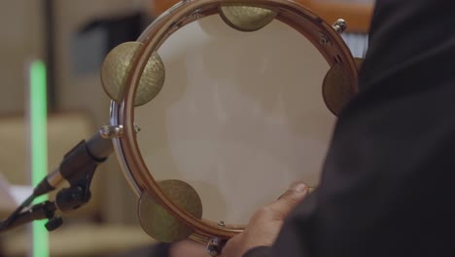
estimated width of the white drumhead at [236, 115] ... 0.6 feet.
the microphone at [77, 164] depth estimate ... 4.3 feet.
